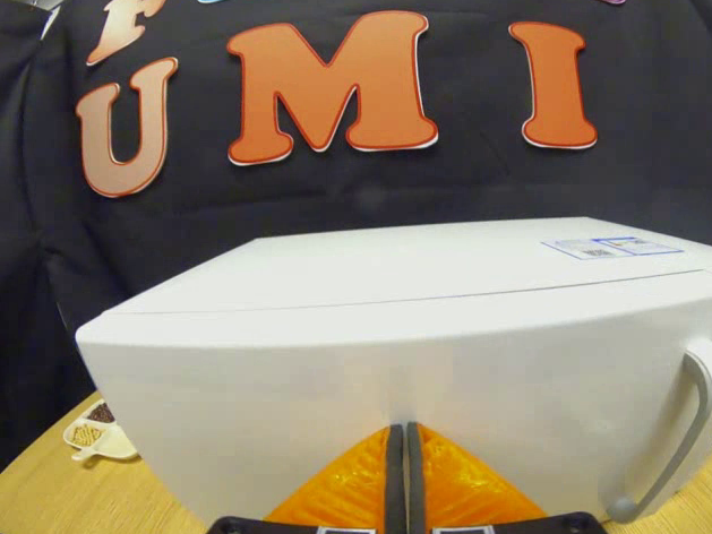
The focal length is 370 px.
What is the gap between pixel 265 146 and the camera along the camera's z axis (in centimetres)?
59.3

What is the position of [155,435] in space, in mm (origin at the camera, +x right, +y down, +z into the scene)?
(-115, 103, 159)

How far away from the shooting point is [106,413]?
425mm

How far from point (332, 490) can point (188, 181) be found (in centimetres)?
67.8

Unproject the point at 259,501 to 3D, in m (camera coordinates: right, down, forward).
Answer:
(-0.064, 0.160, 0.172)

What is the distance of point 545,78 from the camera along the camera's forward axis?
0.52 metres

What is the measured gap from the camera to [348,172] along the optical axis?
1.948 ft

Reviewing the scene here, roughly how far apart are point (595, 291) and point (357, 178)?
0.50 metres

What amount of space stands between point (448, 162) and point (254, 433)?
0.55 m

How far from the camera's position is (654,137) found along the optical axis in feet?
1.66

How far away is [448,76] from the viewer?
53.1 centimetres

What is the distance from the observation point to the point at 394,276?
19.2 cm

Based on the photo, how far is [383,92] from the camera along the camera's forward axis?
0.55m

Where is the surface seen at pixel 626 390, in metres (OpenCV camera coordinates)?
(0.125, 0.067, 0.126)

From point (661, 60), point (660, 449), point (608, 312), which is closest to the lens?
point (608, 312)

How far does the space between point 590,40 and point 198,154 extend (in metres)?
0.82

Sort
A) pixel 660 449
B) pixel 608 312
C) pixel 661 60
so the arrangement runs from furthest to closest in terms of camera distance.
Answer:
pixel 661 60 → pixel 660 449 → pixel 608 312

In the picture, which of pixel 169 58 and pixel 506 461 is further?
pixel 169 58

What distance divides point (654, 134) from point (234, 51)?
33.58 inches

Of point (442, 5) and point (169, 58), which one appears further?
point (169, 58)

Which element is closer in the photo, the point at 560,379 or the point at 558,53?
the point at 560,379

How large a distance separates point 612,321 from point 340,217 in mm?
532

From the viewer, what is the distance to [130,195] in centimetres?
66.5
